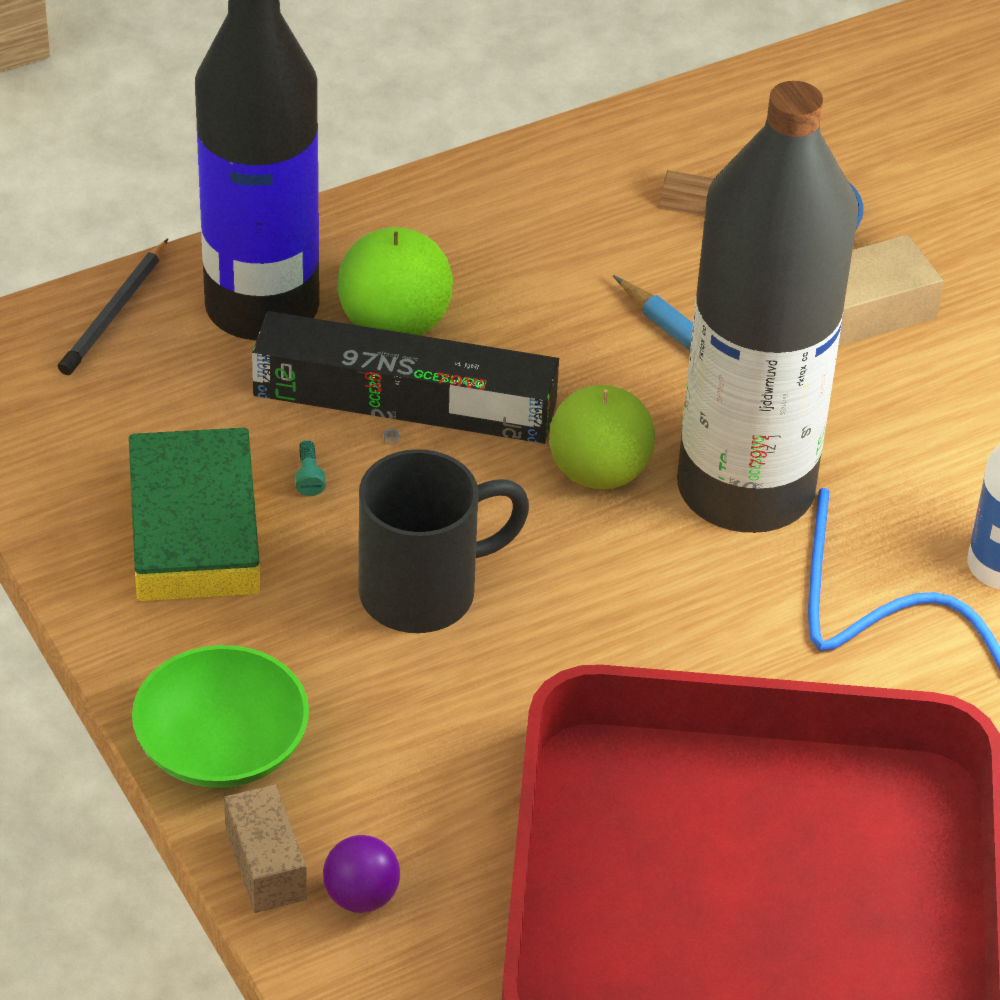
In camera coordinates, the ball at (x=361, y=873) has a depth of 5.7ft.
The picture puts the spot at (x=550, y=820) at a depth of 6.0ft.
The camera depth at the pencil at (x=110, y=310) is 6.8ft.
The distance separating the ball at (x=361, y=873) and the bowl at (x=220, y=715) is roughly 0.5ft.
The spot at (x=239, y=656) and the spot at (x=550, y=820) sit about 0.7ft from each other.
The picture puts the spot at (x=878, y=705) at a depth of 6.0ft.
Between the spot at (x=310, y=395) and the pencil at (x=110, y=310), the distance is 0.5ft.
